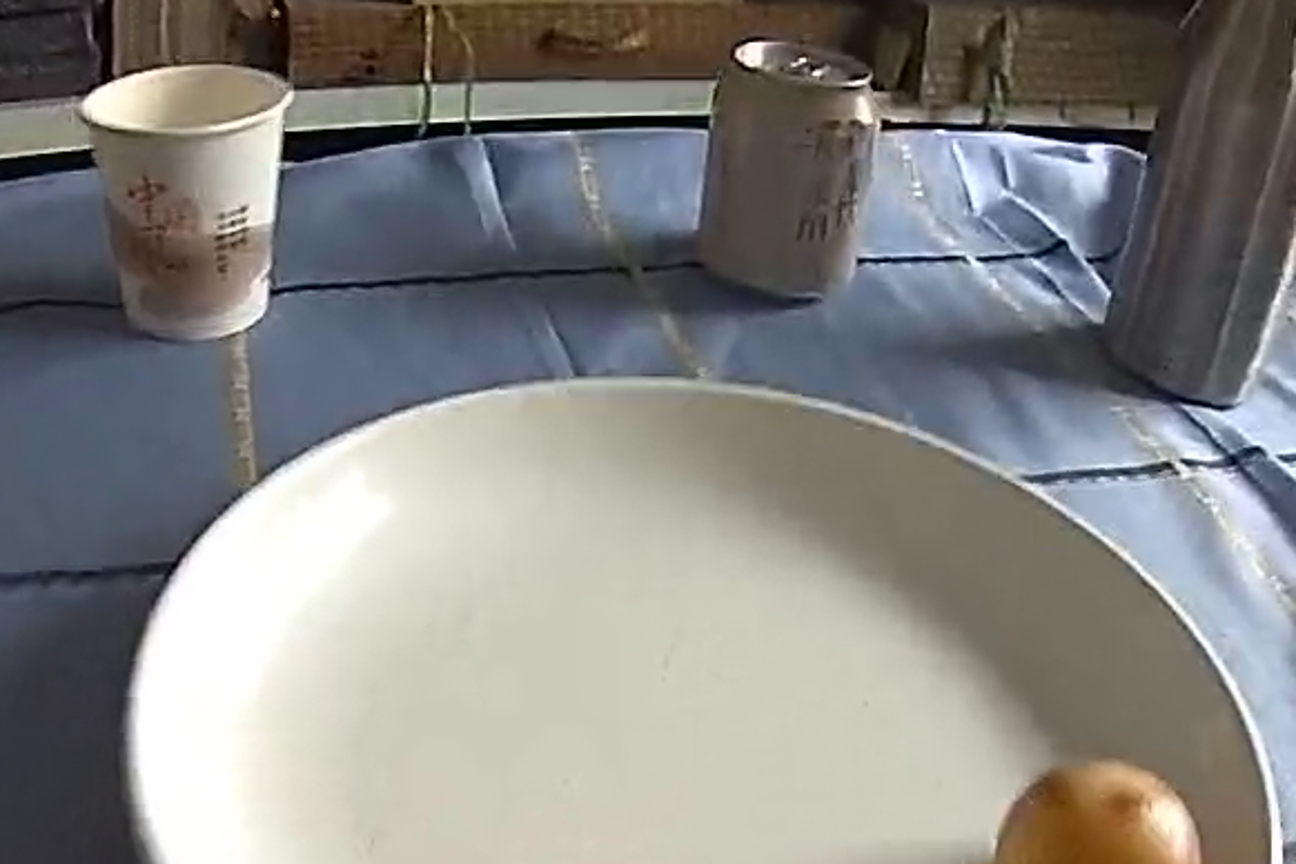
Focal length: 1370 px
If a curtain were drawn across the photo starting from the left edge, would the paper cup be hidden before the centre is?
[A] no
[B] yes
[B]

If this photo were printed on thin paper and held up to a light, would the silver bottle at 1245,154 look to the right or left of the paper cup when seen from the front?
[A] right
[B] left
[A]

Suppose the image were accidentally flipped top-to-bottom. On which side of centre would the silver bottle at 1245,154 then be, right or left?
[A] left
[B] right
[B]

